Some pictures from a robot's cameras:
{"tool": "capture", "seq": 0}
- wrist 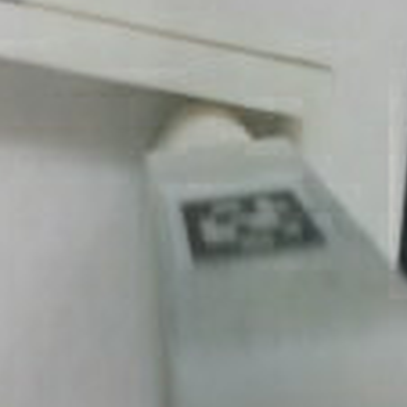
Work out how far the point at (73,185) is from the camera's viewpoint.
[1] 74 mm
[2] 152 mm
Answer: 2
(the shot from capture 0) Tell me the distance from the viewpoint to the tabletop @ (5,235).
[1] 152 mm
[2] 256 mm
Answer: 1
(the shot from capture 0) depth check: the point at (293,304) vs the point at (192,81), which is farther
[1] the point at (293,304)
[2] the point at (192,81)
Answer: 2
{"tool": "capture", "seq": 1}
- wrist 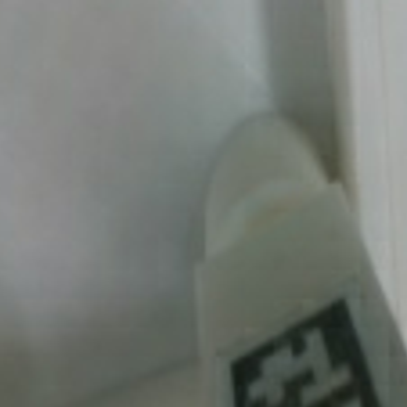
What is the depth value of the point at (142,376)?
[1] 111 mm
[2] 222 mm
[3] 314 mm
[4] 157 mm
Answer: 4
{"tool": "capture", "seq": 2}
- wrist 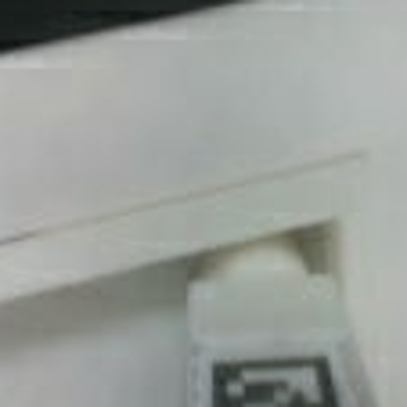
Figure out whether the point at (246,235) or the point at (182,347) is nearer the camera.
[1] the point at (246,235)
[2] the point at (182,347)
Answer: 1
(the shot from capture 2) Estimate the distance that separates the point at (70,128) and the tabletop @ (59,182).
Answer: 7 mm.
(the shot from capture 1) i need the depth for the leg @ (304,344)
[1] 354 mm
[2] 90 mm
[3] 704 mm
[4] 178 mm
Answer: 2
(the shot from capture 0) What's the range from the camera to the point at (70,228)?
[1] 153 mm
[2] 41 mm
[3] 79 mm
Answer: 1
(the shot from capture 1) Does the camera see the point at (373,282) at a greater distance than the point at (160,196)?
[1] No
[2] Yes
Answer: 1
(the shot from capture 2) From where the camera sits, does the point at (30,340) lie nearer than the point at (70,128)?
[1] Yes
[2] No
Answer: 2
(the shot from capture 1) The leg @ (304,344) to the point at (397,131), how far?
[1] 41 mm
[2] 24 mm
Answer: 1
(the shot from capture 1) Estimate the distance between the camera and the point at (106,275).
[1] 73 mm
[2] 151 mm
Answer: 2
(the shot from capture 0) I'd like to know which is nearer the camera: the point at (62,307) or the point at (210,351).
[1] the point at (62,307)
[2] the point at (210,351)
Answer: 2
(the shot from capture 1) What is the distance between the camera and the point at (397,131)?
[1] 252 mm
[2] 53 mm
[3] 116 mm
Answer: 3
